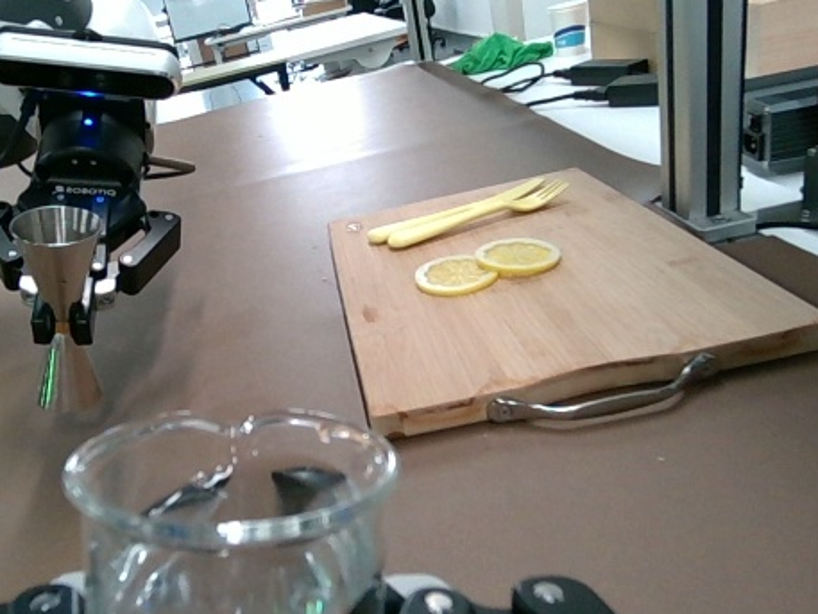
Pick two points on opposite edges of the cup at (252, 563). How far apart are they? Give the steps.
Real span: about 5.2 cm
Opposite edges: (86, 563), (382, 563)
Apparent span = 382 - 86 = 296 px
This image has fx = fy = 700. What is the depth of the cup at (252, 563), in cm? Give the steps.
Distance from the camera = focal length * real span / apparent span = 700 * 5.2 / 296 = 12.3 cm
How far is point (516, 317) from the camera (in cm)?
41.6
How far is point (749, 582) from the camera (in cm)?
24.4
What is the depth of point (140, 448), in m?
0.183
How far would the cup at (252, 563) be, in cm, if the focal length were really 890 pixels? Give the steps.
Distance from the camera = focal length * real span / apparent span = 890 * 5.2 / 296 = 15.6 cm
